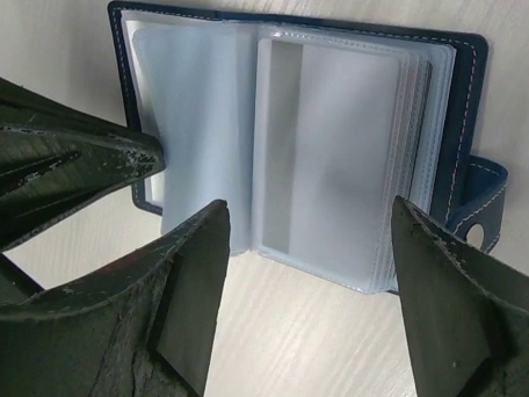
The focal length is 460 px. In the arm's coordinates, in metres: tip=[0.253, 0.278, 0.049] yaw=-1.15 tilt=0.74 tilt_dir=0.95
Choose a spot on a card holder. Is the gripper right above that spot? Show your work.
Card holder: pixel (305, 121)
Spot straight below the gripper: (341, 185)
Offset right in the picture ~ -0.015 m
Offset up in the picture ~ 0.023 m
Picture right, in the arm's axes = (cos(yaw), sin(yaw)) = (cos(-1.15), sin(-1.15)) = (0.408, -0.913)
Picture up, in the arm's axes = (-sin(yaw), cos(yaw)) = (0.913, 0.408)
Move = offset right * picture right + offset up * picture up = -0.015 * (0.408, -0.913) + 0.023 * (0.913, 0.408) = (0.015, 0.023) m
Goal = tip + move = (0.253, 0.278) + (0.015, 0.023) = (0.268, 0.301) m
Length of the move = sqrt(0.015**2 + 0.023**2) = 0.027 m
Lined up (within 0.02 m)? 0.027 >= 0.02, so no
